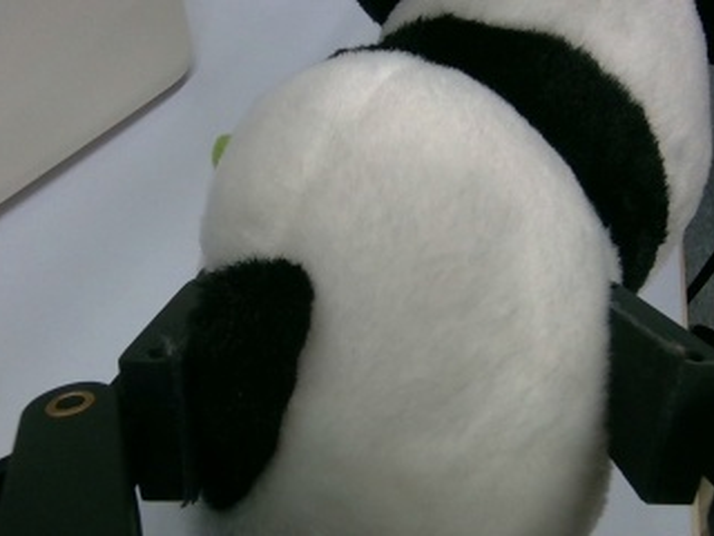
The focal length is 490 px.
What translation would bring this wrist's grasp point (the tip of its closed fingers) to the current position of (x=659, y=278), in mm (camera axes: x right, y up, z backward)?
(145, 2, -132)

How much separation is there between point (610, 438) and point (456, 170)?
49 millimetres

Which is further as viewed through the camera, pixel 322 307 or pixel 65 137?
pixel 65 137

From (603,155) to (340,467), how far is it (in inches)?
2.69

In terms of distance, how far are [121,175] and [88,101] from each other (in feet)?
0.14

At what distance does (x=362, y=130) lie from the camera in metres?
0.07

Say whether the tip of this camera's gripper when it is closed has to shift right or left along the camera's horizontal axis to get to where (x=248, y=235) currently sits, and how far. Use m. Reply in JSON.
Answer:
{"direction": "left", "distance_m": 0.026}

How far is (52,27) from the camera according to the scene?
0.23m

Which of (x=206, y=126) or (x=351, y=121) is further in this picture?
(x=206, y=126)

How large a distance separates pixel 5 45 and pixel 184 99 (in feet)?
0.35

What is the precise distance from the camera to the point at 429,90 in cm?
7.3

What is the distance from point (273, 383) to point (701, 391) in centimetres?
6.0

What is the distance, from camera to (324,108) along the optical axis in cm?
7.4

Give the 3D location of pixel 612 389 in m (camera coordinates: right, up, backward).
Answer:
(0.040, -0.019, -0.076)

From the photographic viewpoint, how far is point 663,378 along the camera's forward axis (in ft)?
0.22

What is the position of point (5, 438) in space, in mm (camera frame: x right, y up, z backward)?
(-142, -69, -193)

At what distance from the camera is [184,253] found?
245 mm

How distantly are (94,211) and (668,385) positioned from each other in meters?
0.27

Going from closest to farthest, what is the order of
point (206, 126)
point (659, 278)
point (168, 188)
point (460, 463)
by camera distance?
point (460, 463) < point (659, 278) < point (168, 188) < point (206, 126)

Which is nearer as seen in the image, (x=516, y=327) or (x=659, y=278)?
(x=516, y=327)

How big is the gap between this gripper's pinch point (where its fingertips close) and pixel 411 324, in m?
0.05

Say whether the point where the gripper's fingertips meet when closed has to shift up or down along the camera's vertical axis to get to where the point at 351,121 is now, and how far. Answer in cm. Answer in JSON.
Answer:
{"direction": "up", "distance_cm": 2.9}

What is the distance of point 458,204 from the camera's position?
6.8 cm

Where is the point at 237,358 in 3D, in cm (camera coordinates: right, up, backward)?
(-1.8, -1.3, -7.2)

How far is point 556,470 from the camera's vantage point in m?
0.07

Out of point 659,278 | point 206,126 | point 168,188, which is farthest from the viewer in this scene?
point 206,126

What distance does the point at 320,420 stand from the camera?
0.230 ft
